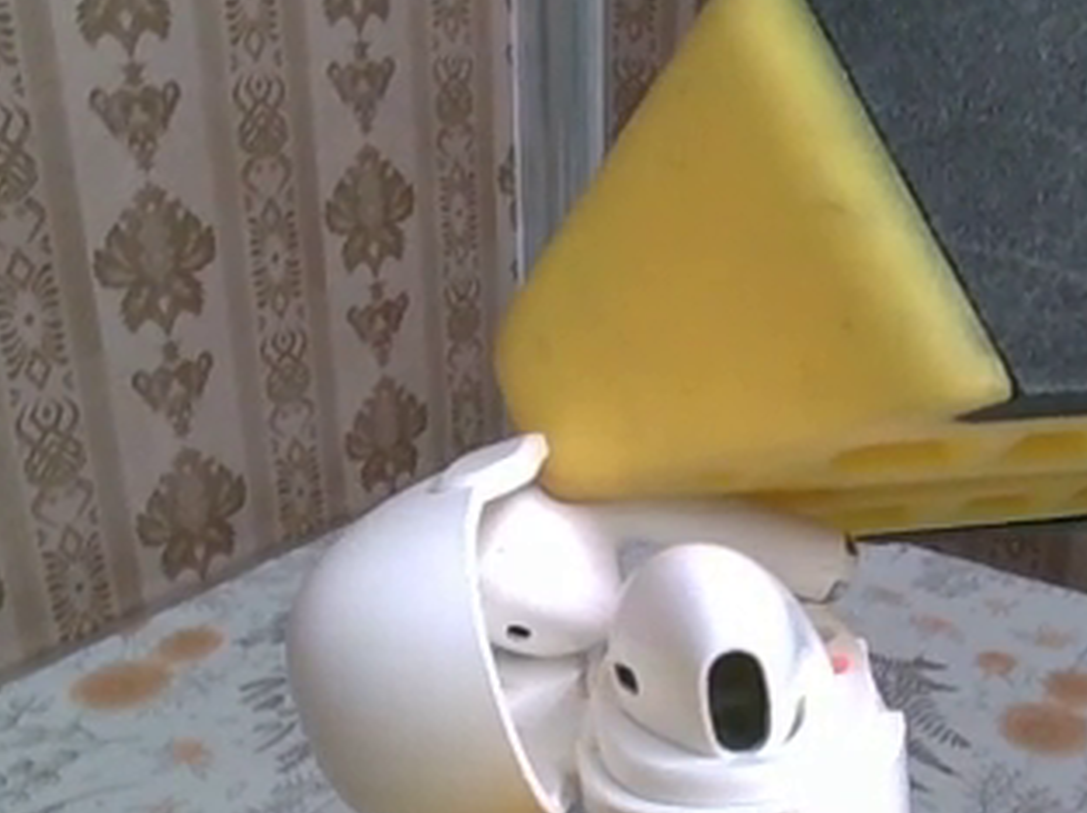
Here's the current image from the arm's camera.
(1) depth from camera for the earbud at column 717, row 661
In millimeters, please. Just the number.
Solution: 77
(2) I'm curious how wide the earbud at column 717, row 661 is. In millimeters, please. Just the number.
Solution: 12
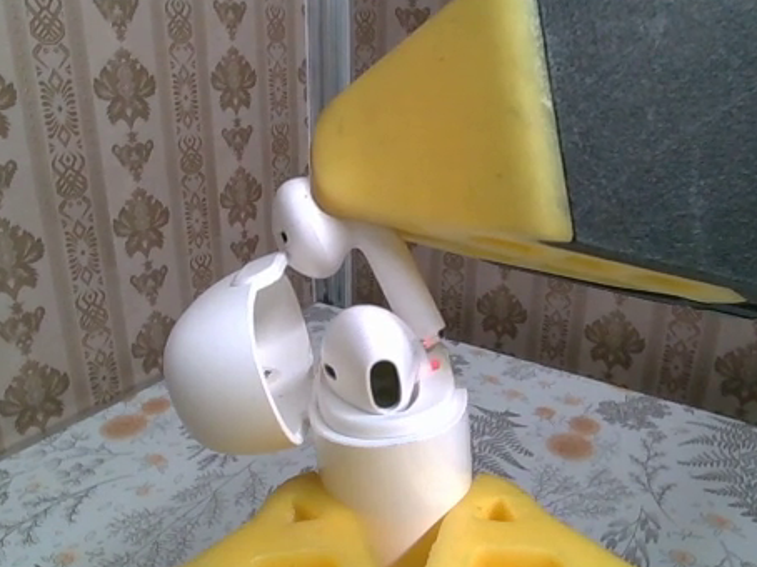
(3) depth from camera for the earbud at column 374, row 361
In millimeters, please. Just the number.
Solution: 86
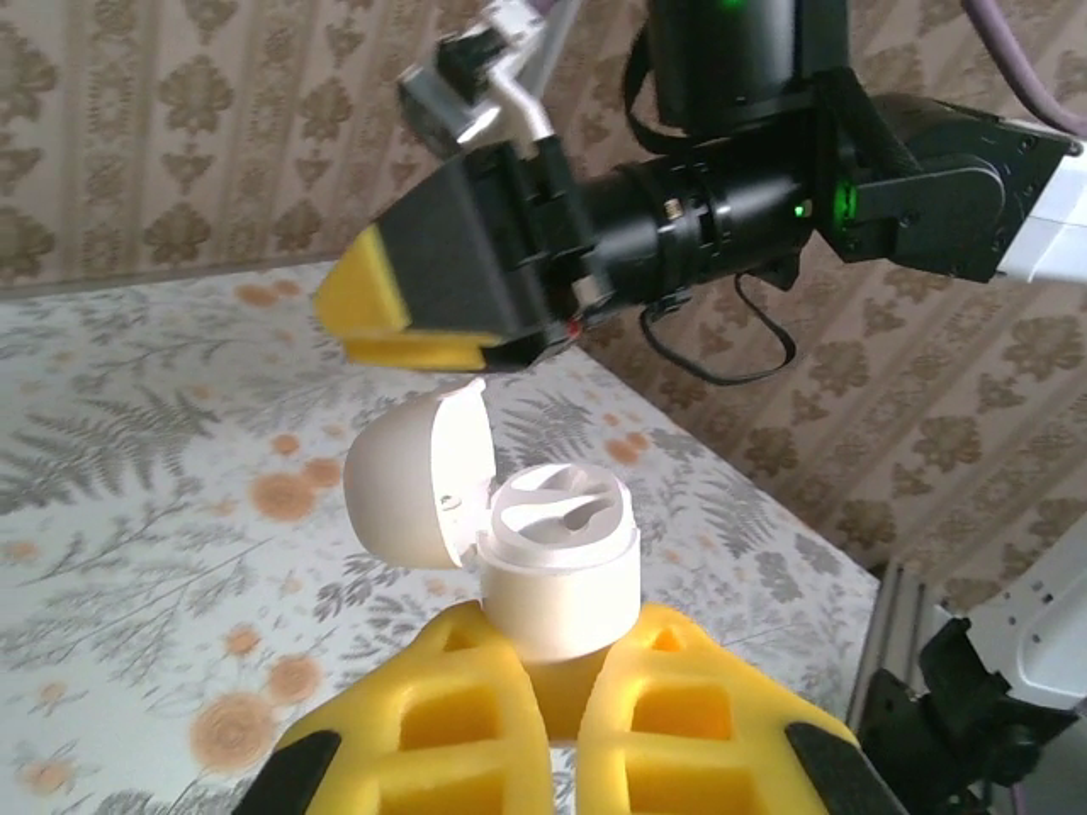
(4) depth from camera for the lid at column 420, row 471
In millimeters, please. Just the number.
Solution: 89
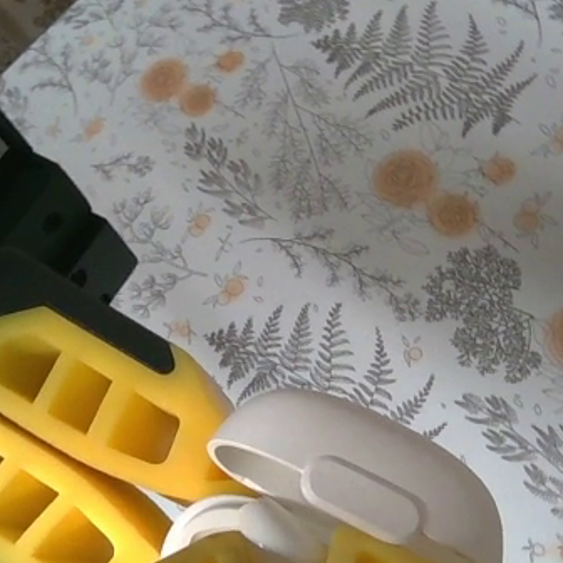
(5) depth from camera for the lid at column 329, row 458
In millimeters, please. Just the number.
Solution: 90
